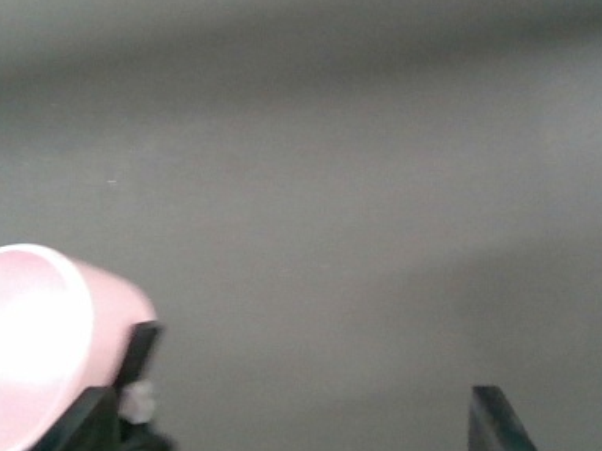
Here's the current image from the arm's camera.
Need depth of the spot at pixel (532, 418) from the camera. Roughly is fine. Maybe 60 centimetres.
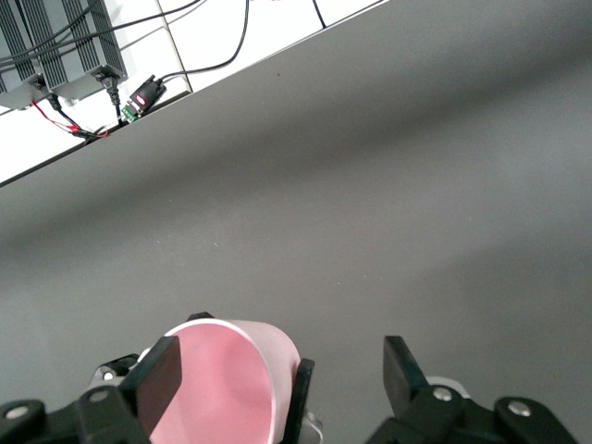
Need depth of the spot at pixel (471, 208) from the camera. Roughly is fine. Maybe 51 centimetres.
